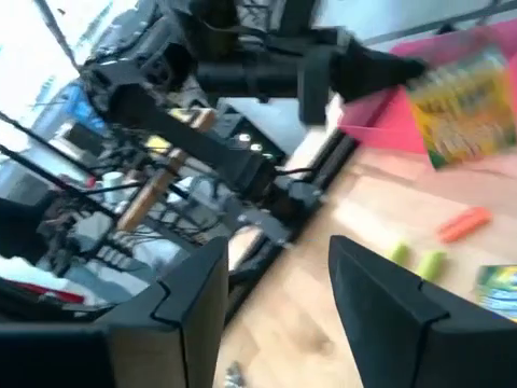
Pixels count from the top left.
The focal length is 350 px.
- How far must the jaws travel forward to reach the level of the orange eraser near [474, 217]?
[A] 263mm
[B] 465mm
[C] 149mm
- [A] 263mm
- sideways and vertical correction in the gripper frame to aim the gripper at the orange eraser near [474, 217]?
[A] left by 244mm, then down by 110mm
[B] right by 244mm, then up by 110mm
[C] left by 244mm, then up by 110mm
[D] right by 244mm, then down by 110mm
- [D] right by 244mm, then down by 110mm
